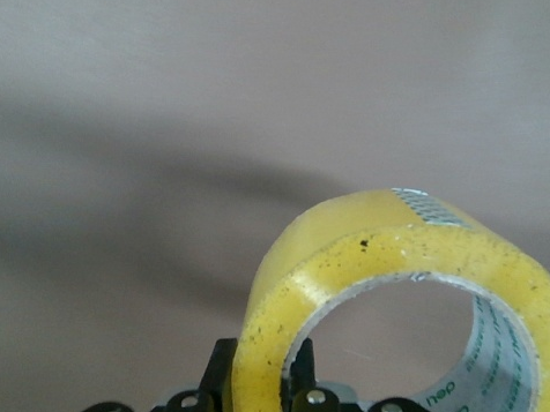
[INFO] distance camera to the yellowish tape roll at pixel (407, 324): 0.33 metres
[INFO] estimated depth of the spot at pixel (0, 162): 0.35 metres
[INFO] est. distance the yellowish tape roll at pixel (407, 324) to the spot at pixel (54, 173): 0.29 metres
